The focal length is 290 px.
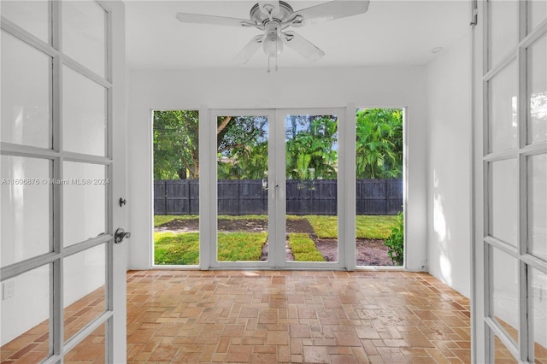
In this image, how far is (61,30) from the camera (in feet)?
3.18

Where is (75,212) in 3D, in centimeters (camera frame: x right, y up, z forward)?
(-72, -11, 106)

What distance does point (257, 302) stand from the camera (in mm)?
2842

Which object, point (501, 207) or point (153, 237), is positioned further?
point (153, 237)

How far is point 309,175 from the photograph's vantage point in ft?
12.8

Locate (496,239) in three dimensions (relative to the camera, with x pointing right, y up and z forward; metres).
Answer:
(0.83, -0.22, 1.09)

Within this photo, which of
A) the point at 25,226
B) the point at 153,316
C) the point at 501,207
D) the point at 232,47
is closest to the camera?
the point at 25,226

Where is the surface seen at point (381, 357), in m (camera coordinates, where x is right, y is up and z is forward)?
(0.73, -1.19, 1.98)

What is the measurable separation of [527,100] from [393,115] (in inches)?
124

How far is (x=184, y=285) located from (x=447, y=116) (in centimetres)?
356

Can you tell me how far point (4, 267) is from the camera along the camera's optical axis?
78cm

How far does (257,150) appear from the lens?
12.8 feet

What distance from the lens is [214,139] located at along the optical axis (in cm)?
389

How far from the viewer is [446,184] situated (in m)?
3.34

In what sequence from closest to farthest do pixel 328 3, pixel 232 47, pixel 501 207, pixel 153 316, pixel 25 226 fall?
pixel 25 226 < pixel 501 207 < pixel 328 3 < pixel 153 316 < pixel 232 47

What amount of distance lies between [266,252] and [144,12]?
2962 mm

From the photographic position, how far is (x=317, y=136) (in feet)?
12.8

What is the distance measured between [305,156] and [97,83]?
9.66ft

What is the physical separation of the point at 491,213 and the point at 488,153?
0.77 ft

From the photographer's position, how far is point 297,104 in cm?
384

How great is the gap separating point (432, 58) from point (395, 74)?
0.44m

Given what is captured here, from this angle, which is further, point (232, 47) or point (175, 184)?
point (175, 184)
